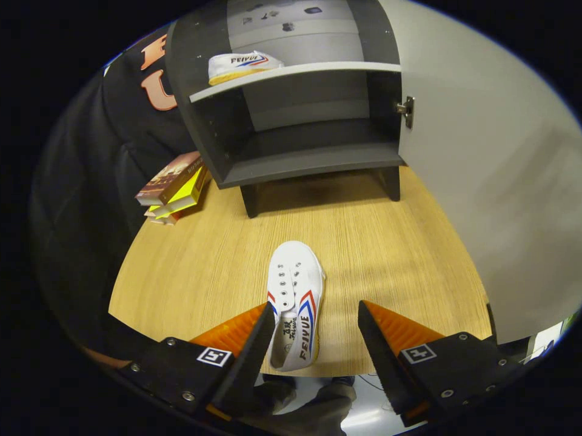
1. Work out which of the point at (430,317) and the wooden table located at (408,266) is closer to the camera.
The point at (430,317).
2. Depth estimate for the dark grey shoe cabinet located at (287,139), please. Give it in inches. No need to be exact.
16 inches.
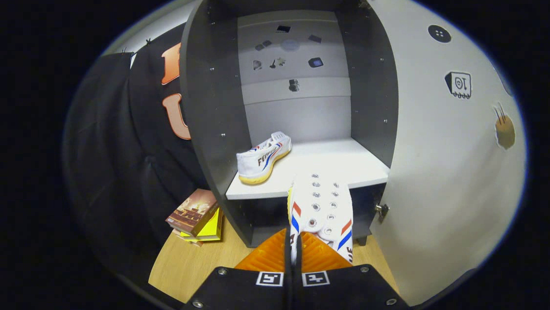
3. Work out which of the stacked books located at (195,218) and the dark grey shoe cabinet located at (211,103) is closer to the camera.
The dark grey shoe cabinet.
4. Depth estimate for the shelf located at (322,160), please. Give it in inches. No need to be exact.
14 inches.
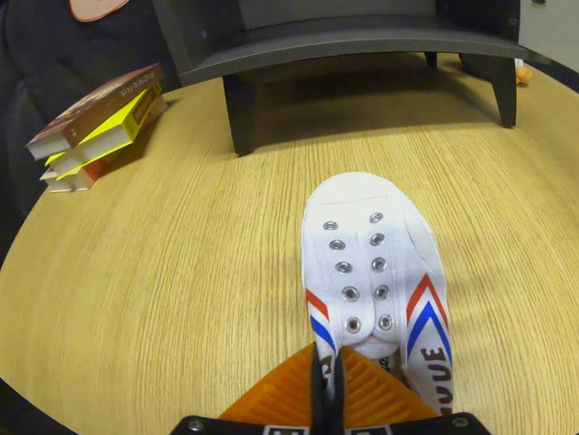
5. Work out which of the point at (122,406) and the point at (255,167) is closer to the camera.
The point at (122,406).
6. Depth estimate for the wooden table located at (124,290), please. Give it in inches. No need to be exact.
9 inches.
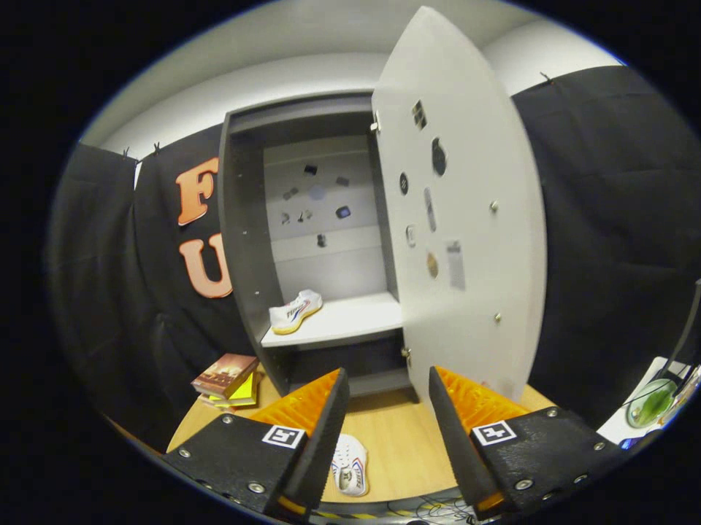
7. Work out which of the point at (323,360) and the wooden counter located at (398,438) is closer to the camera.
The wooden counter located at (398,438).
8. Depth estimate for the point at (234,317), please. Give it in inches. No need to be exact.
32 inches.
